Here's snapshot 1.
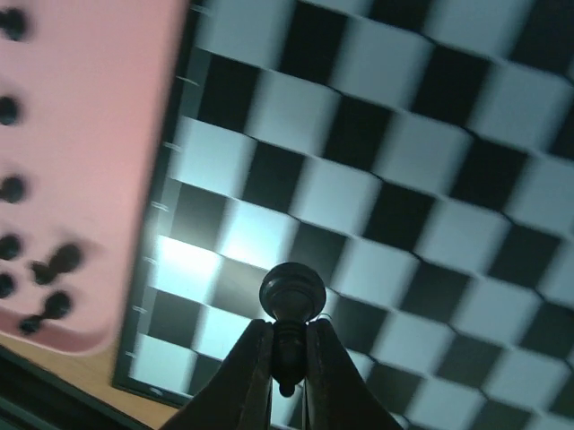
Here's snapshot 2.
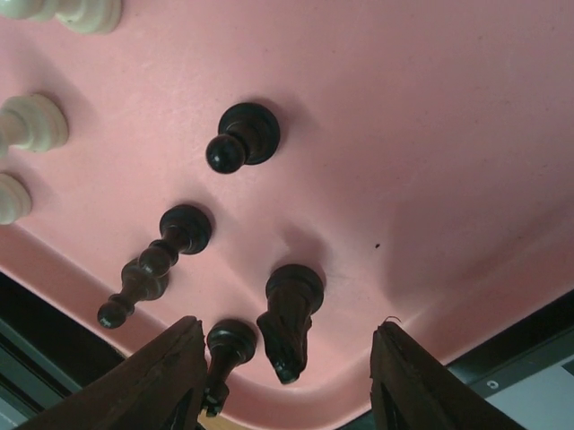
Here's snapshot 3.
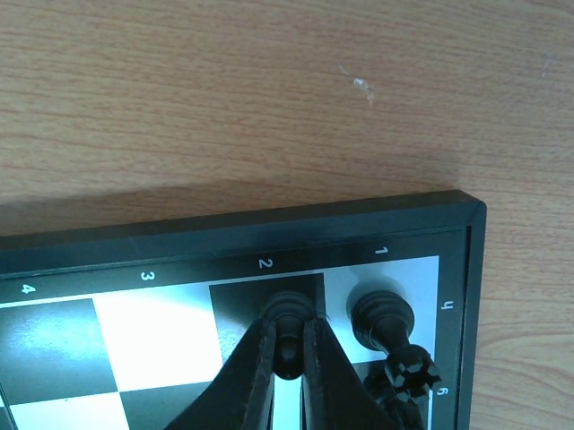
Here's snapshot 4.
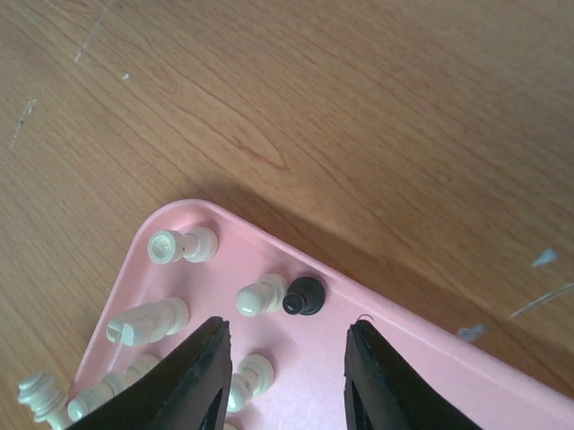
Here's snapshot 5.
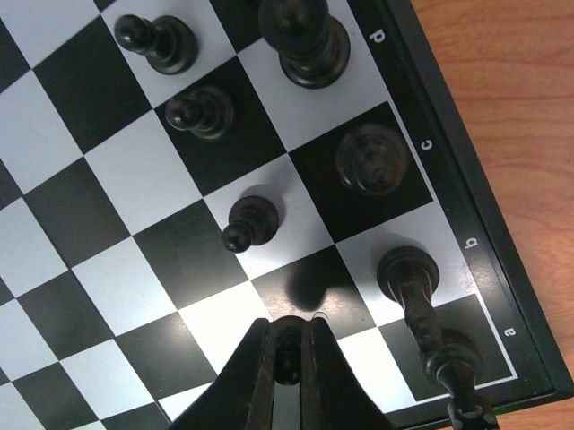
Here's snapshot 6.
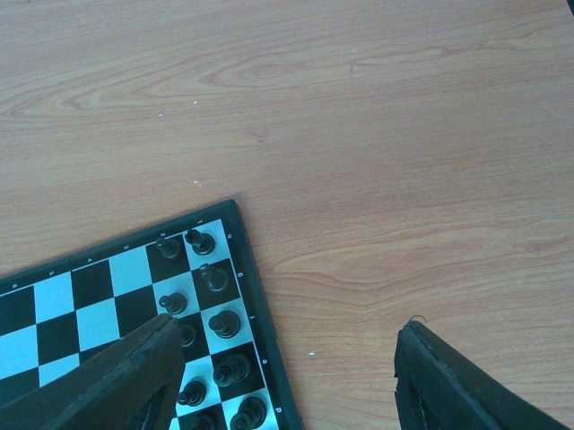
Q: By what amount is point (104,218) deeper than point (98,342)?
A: 0.050 meters
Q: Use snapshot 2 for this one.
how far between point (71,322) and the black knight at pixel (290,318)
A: 0.130 meters
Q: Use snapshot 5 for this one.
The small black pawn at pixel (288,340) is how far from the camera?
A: 0.094 meters
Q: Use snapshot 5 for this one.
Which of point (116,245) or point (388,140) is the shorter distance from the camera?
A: point (388,140)
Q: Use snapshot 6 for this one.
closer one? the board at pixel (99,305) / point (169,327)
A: point (169,327)
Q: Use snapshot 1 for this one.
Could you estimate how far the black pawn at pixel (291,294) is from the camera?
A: 0.097 meters
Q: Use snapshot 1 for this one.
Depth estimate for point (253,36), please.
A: 0.158 meters
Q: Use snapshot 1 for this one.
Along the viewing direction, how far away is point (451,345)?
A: 0.186 meters
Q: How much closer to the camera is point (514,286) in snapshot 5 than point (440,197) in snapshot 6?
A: 0.179 meters
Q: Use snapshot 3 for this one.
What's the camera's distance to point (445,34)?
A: 0.097 meters
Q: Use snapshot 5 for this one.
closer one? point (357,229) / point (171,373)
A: point (357,229)
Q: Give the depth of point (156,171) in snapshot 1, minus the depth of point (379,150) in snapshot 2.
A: 0.092 meters
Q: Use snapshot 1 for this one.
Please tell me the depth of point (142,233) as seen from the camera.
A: 0.188 meters
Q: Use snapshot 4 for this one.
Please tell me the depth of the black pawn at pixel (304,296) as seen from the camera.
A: 0.133 meters
